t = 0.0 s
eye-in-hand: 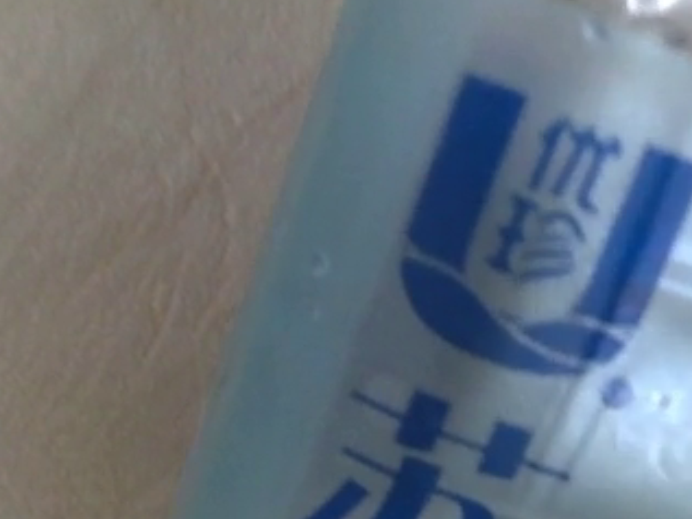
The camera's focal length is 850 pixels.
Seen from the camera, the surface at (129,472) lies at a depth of 10.5cm.
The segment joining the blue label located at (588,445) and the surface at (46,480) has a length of 7.6cm.
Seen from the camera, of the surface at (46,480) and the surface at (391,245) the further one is the surface at (46,480).
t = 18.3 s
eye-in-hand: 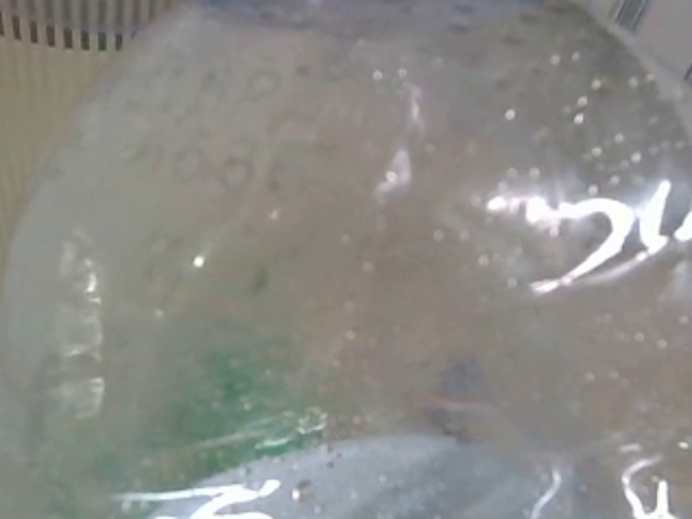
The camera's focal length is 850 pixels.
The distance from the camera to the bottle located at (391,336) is 5.2cm.
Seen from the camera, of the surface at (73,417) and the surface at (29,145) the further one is the surface at (29,145).
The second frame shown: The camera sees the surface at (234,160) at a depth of 5.6cm.
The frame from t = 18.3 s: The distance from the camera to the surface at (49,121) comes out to 33.8cm.
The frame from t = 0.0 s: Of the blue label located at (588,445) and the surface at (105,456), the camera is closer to the blue label located at (588,445).
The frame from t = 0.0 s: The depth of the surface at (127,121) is 9.5cm.
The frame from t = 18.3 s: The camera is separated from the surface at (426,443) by 5.1cm.
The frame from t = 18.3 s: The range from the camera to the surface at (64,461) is 5.5cm.
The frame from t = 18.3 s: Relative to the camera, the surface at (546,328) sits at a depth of 5.3cm.
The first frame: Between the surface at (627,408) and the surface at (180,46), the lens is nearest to the surface at (627,408).
